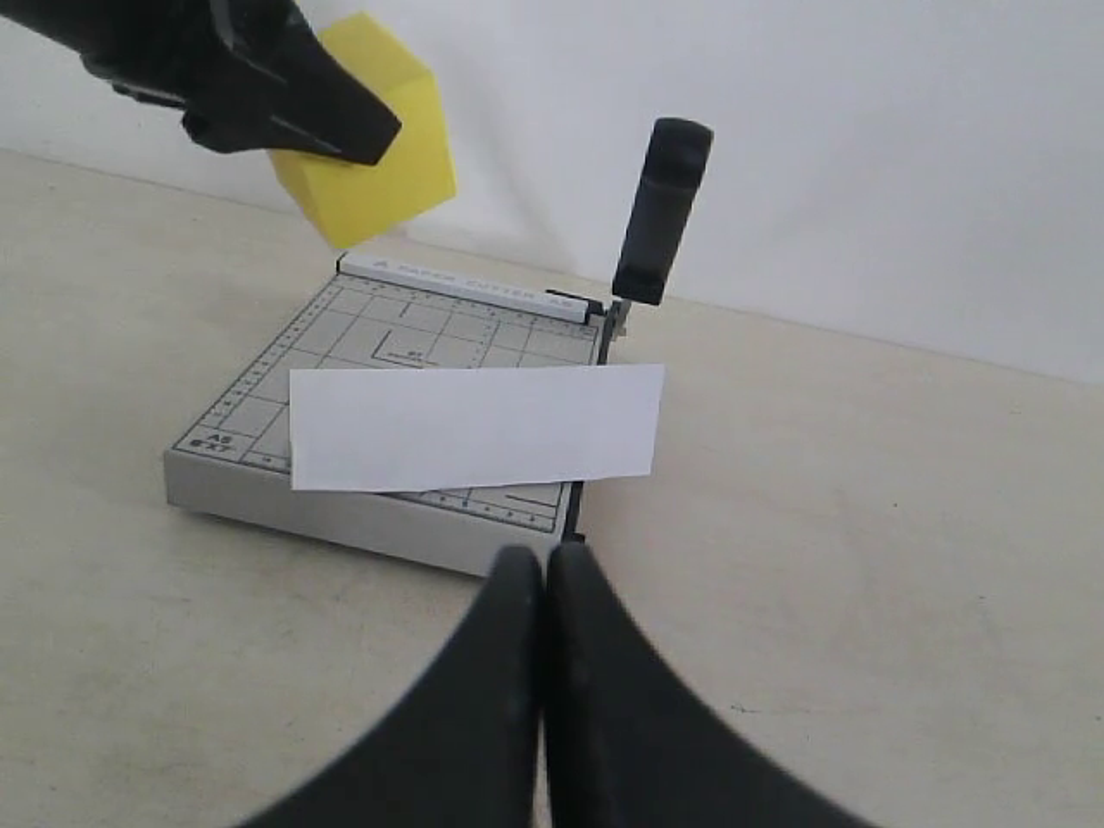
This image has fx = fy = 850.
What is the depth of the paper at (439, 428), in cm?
41.6
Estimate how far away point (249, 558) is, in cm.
37.6
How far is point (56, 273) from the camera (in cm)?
56.9
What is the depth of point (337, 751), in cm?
30.4
